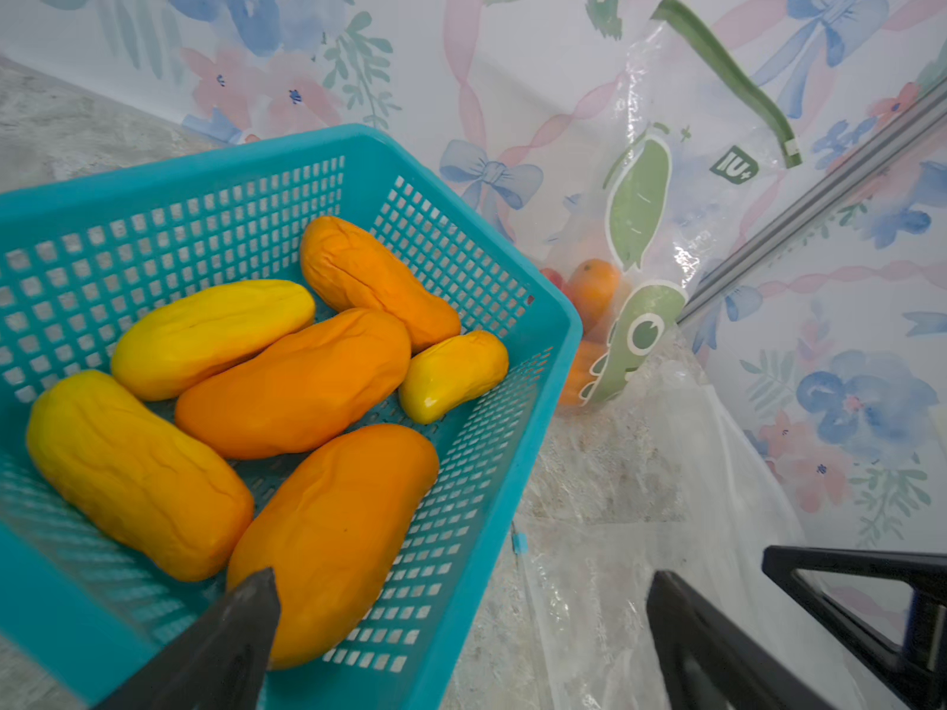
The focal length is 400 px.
Prompt: How far vertically does the teal basket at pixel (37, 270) sit from the gripper's forward line, in the gripper's own frame, in inches?
Response: 1.6 inches up.

Prompt: Need the left-right offset of the green zipper strip wrt the fingertips. (in inches)
Response: 6.0 inches right.

Prompt: For alignment with the green zipper strip, how much vertical motion in the tool frame does the gripper need, in inches?
Response: 6.2 inches up.

